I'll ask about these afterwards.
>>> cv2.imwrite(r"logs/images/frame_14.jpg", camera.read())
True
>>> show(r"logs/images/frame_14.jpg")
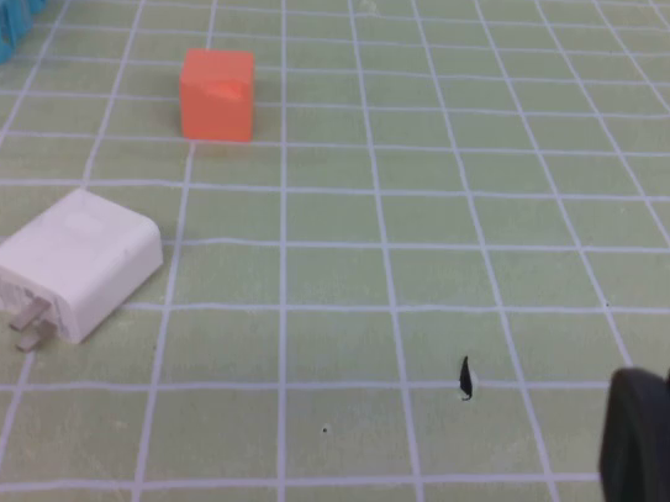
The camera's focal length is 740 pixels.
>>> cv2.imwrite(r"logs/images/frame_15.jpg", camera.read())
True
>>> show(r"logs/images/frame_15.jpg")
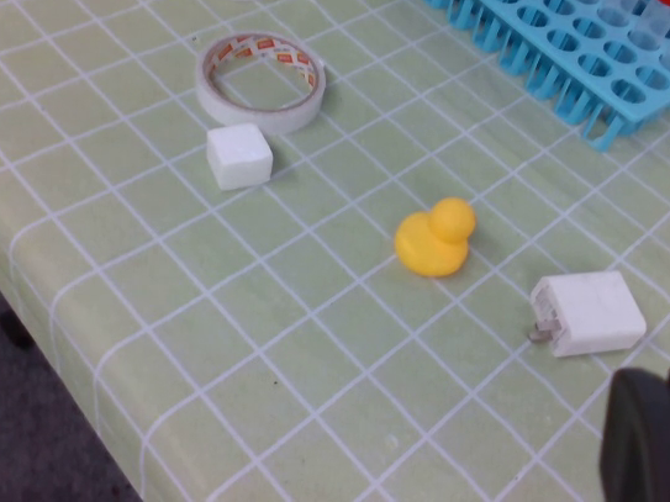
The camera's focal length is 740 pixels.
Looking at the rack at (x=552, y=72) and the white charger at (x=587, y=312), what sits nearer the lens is the white charger.
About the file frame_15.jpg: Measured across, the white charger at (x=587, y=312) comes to 61 mm.
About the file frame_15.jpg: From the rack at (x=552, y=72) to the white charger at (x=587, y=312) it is 221 mm.
